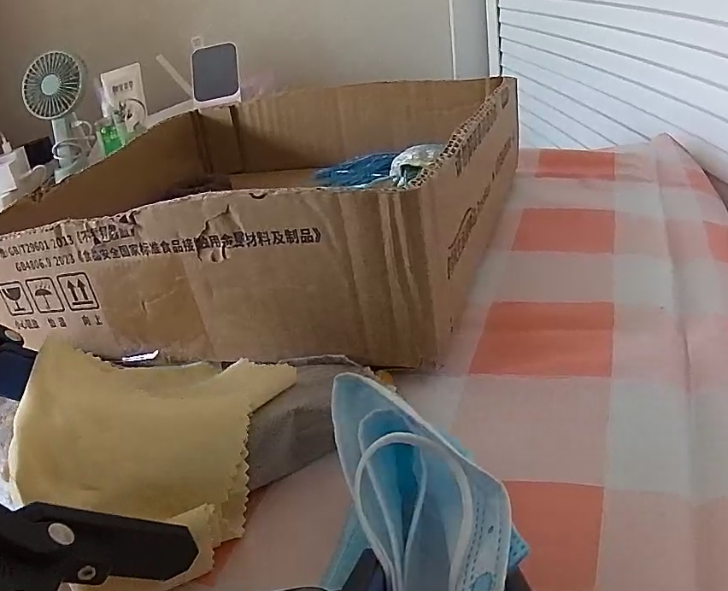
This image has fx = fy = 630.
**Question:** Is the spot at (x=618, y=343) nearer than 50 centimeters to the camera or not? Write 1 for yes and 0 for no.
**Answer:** 1

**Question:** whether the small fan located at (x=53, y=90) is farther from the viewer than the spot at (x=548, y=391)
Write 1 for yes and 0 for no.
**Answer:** 1

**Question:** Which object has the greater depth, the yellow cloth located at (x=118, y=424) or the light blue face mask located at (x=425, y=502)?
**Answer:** The yellow cloth.

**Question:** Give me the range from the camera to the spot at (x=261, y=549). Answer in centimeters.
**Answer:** Approximately 18.3 centimeters.

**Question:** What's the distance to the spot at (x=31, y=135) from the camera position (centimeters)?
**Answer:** Approximately 101.7 centimeters.

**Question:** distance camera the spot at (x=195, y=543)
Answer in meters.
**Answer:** Approximately 0.164 meters.

